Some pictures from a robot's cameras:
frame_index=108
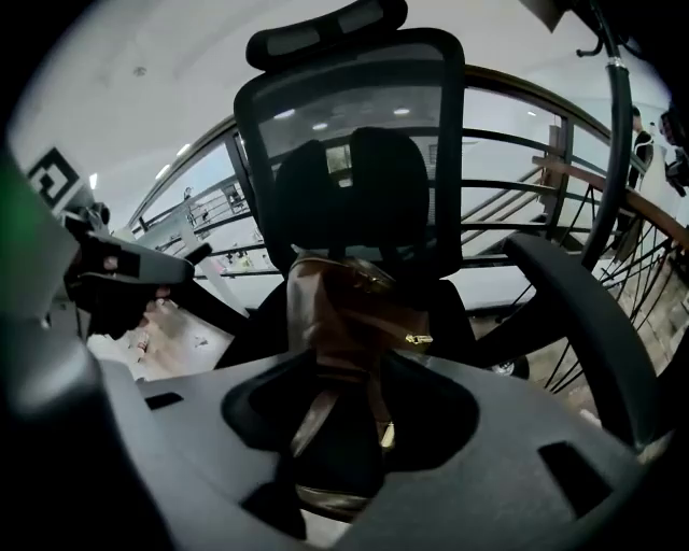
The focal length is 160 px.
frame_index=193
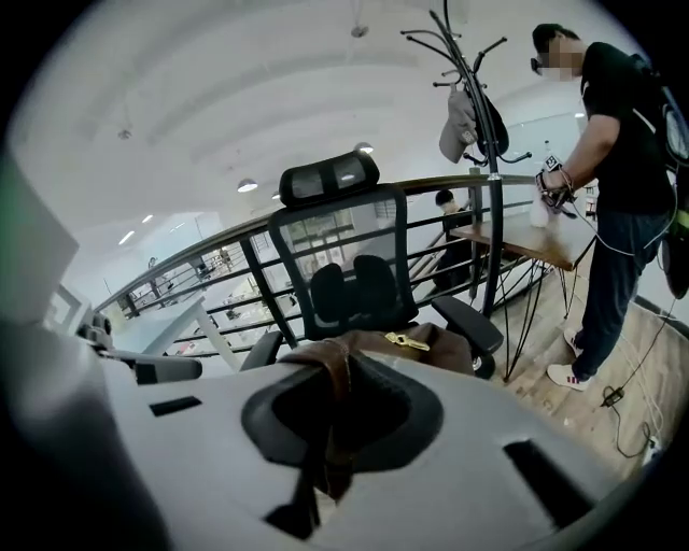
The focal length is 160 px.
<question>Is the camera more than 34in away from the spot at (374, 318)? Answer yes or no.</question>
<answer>no</answer>
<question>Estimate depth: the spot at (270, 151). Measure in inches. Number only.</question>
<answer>130.7</answer>
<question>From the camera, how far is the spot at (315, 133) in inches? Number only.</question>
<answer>125.1</answer>
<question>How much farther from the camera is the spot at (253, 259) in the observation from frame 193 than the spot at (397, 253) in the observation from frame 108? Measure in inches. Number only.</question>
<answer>17.6</answer>
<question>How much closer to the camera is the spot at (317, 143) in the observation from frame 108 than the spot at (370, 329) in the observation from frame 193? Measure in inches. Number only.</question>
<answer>14.2</answer>
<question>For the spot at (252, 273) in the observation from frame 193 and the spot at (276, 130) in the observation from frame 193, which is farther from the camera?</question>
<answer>spot at (276, 130) in the observation from frame 193</answer>
